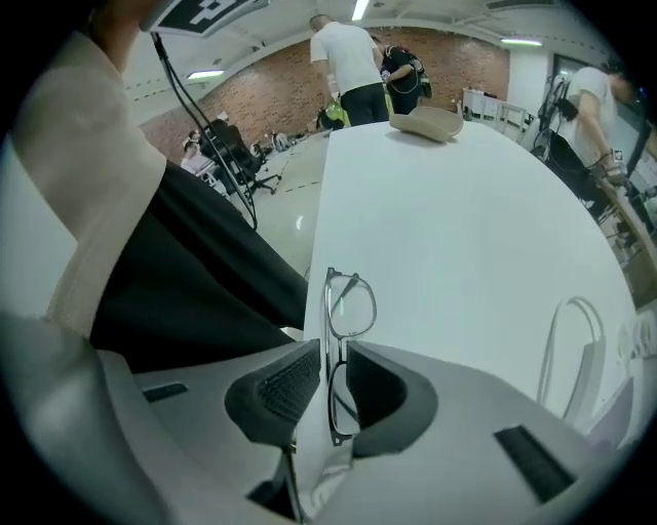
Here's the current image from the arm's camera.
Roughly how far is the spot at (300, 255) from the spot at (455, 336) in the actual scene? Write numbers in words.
One hundred twenty-six centimetres
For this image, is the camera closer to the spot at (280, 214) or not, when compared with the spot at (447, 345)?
No
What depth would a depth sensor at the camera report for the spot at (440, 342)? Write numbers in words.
Eleven centimetres
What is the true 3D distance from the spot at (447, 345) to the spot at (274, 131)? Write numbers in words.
Five hundred twenty-eight centimetres
